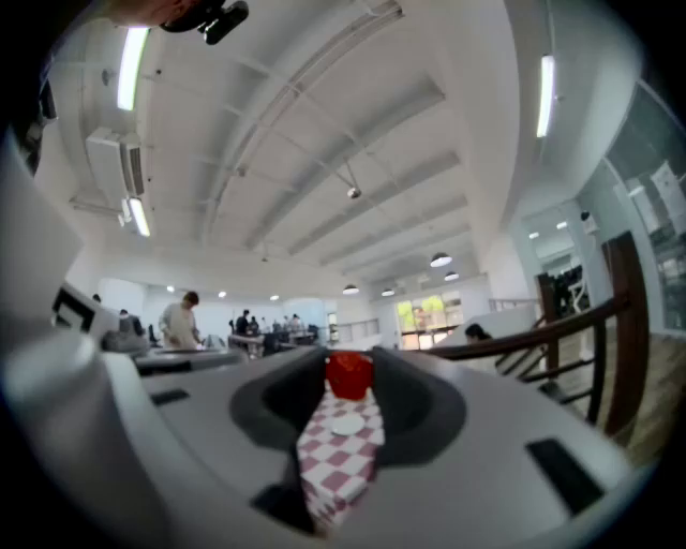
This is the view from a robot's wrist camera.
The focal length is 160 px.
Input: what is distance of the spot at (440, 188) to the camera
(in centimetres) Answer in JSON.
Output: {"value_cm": 310.4}
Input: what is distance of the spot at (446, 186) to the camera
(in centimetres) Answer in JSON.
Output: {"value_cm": 303.6}
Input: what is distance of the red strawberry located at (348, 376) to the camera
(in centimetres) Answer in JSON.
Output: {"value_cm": 9.6}
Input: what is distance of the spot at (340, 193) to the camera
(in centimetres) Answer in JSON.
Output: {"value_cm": 330.1}
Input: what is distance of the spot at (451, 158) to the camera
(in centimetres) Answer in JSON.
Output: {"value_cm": 240.6}
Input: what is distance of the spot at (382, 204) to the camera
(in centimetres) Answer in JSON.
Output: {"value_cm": 357.8}
